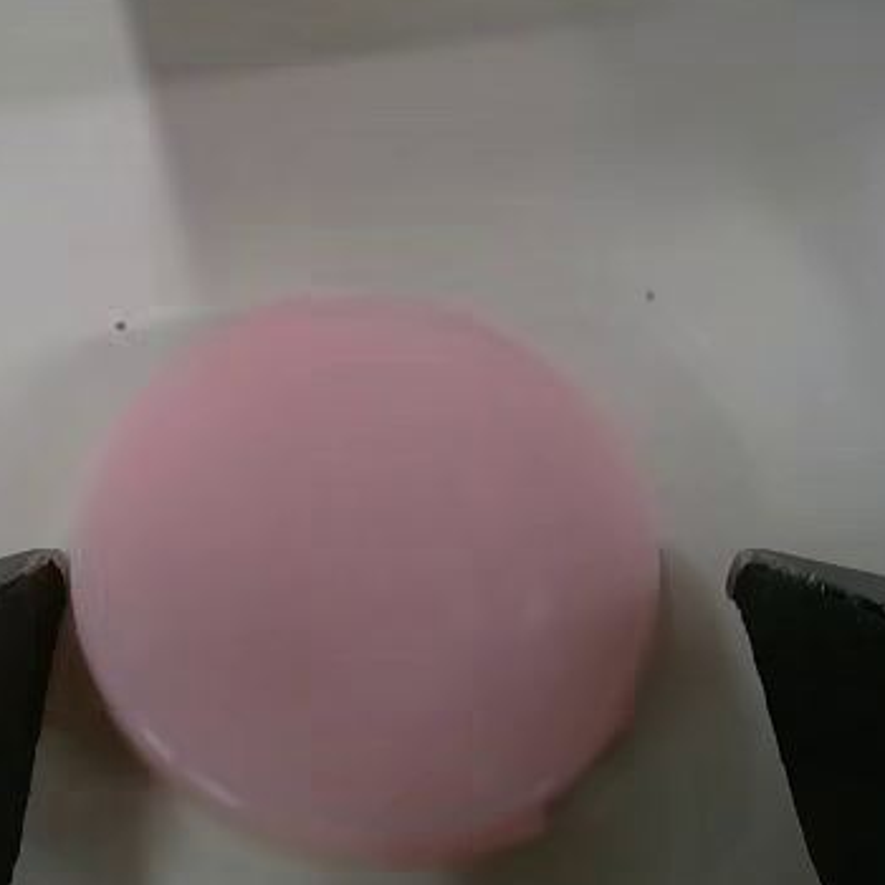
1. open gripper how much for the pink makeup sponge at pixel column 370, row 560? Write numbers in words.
Two inches.
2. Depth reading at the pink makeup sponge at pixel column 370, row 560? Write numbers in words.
Four inches.
